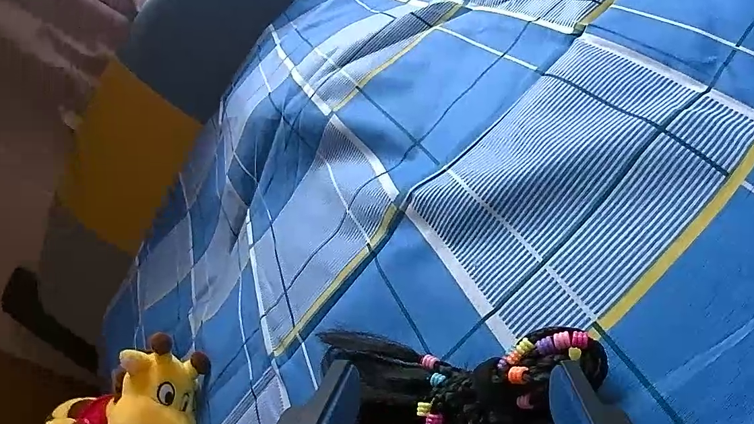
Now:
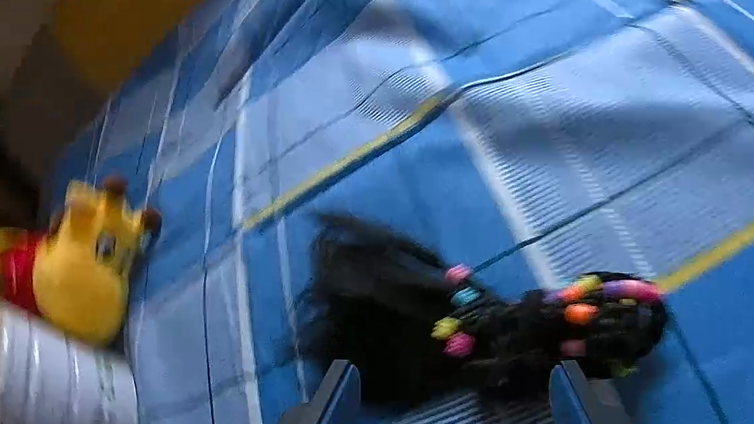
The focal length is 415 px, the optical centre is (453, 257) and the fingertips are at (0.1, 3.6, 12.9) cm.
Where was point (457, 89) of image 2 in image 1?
[409, 192]
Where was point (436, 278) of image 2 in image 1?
[414, 369]
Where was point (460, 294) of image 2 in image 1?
[433, 378]
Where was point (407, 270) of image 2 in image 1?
[392, 368]
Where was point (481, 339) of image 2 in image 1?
[449, 412]
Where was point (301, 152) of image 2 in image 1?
[305, 276]
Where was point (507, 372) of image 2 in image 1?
out of view
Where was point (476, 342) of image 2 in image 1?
[446, 415]
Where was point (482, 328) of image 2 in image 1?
[449, 402]
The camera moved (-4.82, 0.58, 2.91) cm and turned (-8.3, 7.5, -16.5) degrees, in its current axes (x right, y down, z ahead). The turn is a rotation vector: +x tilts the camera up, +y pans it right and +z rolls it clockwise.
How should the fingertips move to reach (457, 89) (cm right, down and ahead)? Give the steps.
Same point in image 1: (409, 192)
Lens distortion: small
Without the rotation = (409, 192) rotated by (8.3, -7.5, 16.5) degrees = (382, 109)
Parallax in x = 382 - 457 = -75 px
Pixels from centre = 382 - 453 = -71 px
Depth = (focal length * move right - pixels from centre * move ahead) / parallax = (415 * (-4.82) - (-71) * 2.91) / (-75) = (-2000.3 - (-206.61)) / (-75) = -1793.69 / (-75) = 23.9 cm
Right of the camera: about 0.3 cm
Down from the camera: about -10.2 cm
From the fingertips = (right, down, depth) - fingertips = (0.3, -10.2, 23.9) - (0.1, 3.6, 12.9) = (0.2, -13.8, 11.0) cm
Would closing now pinch that exact spot? no
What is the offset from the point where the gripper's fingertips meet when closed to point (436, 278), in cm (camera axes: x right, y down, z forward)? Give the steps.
Same point in image 1: (414, 369)
Lens distortion: small
Without the rotation = (414, 369) rotated by (8.3, -7.5, 16.5) degrees = (339, 286)
Parallax in x = 339 - 436 = -97 px
Pixels from centre = 339 - 453 = -114 px
Depth = (focal length * move right - pixels from centre * move ahead) / parallax = (415 * (-4.82) - (-114) * 2.91) / (-97) = (-2000.3 - (-331.74)) / (-97) = -1668.56 / (-97) = 17.2 cm
Right of the camera = (x - centre x) * depth / focal length = (436 - 453) * 17.2 / 415 = -0.7 cm
Down from the camera = (y - centre y) * depth / focal length = (278 - 257) * 17.2 / 415 = 0.9 cm
From the fingertips = (right, down, depth) - fingertips = (-0.7, 0.9, 17.2) - (0.1, 3.6, 12.9) = (-0.8, -2.7, 4.3) cm
Would closing now pinch that exact spot? no
